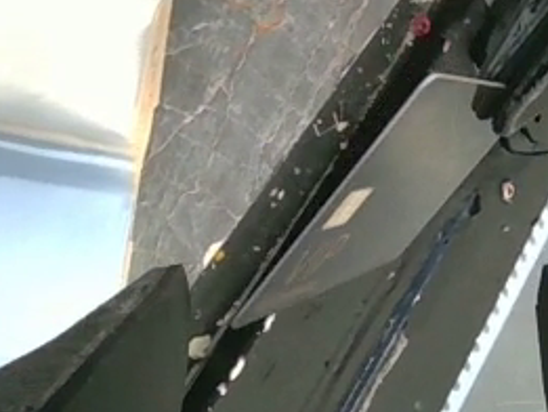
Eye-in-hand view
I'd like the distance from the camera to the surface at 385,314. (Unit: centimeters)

About 38.7 cm from the camera.

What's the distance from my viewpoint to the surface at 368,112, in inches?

Roughly 14.9 in.

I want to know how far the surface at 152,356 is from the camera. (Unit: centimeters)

Close to 12.0 cm.

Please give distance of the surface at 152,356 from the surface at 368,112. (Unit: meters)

Just about 0.271 m.

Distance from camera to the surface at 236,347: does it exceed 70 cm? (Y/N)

N.

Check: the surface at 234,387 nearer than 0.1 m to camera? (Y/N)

N.

